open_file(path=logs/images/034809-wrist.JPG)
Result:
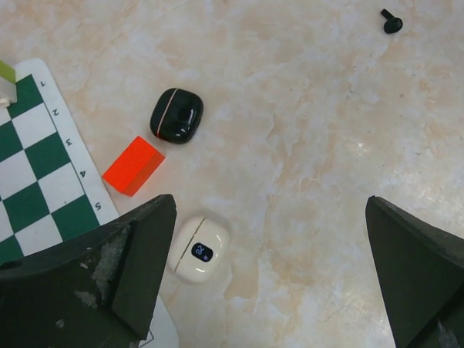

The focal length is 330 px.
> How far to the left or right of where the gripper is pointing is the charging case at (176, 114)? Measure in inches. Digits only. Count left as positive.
3.4
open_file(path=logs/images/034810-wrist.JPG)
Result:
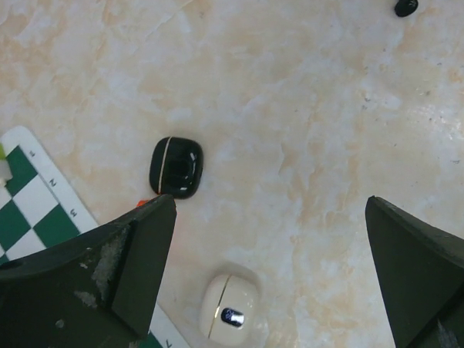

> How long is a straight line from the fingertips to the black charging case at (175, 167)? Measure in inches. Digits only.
6.0
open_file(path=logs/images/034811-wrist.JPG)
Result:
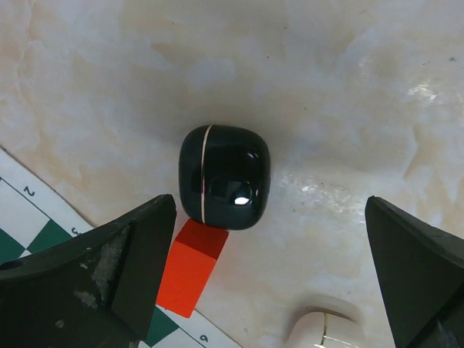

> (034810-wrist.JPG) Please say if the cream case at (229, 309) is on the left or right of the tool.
left
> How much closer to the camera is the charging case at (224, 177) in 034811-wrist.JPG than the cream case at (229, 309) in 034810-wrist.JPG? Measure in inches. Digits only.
4.3
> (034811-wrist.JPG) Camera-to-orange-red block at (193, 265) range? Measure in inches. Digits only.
6.9
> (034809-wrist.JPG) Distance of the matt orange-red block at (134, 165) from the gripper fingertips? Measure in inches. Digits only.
7.6
